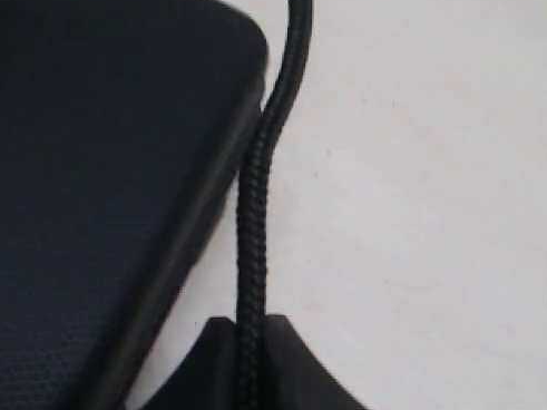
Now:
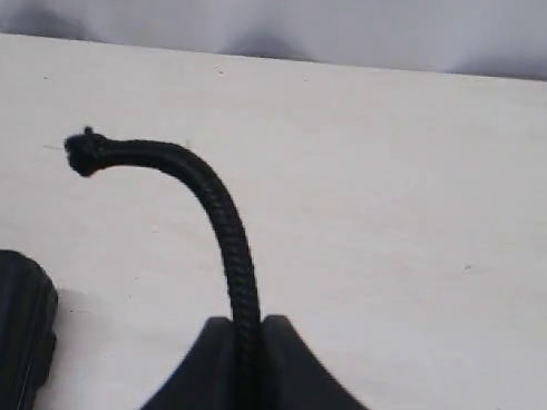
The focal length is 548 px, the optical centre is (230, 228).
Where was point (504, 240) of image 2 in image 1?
out of view
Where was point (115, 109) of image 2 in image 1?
out of view
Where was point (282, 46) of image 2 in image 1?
out of view
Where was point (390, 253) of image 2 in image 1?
out of view
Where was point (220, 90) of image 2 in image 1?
out of view
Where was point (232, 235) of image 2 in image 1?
moved
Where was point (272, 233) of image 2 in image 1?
[526, 173]
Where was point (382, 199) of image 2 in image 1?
out of view
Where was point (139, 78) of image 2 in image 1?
out of view
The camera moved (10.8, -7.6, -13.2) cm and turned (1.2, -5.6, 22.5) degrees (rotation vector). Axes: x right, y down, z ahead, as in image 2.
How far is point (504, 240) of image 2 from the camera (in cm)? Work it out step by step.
In image 1: out of view, so can't triangulate
Depth ≈ 35.3 cm
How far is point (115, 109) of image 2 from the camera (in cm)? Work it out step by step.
In image 1: out of view, so can't triangulate
Depth ≈ 42.6 cm
